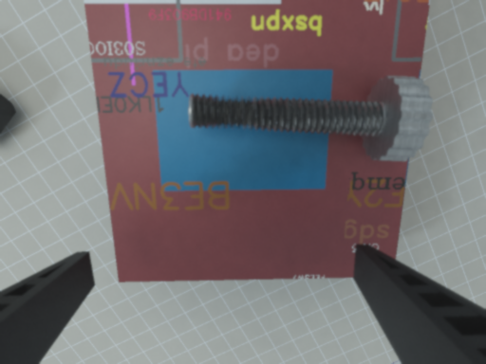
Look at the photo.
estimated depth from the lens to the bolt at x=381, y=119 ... 9.8 centimeters.
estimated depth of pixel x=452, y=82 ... 14.1 centimeters.
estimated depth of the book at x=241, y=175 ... 12.2 centimeters.
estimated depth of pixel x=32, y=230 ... 15.4 centimeters.
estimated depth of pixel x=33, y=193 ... 14.9 centimeters.
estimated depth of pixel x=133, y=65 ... 11.1 centimeters.
